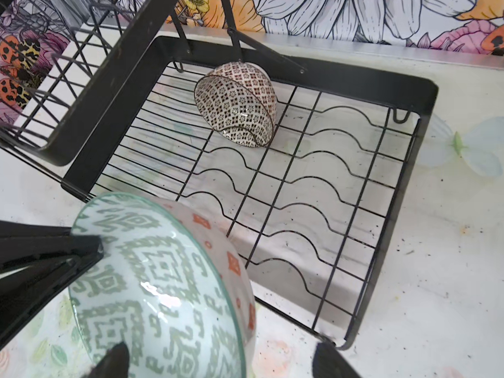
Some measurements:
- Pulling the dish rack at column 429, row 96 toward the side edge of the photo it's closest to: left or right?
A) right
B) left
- A
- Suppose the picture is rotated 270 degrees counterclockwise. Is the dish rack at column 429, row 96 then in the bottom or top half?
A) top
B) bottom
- B
